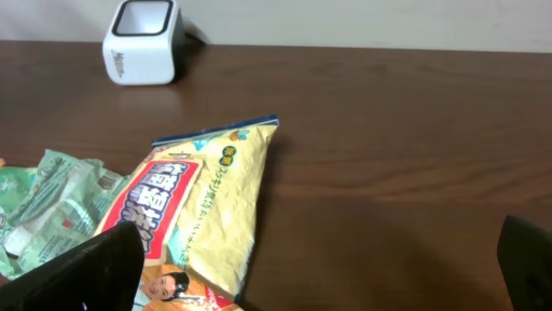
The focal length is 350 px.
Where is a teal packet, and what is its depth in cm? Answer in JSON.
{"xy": [74, 187], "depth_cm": 26.6}
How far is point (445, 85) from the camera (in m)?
0.49
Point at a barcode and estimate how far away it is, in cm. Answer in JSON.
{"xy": [108, 180], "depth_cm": 29.3}
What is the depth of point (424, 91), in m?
0.47
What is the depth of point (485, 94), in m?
0.47
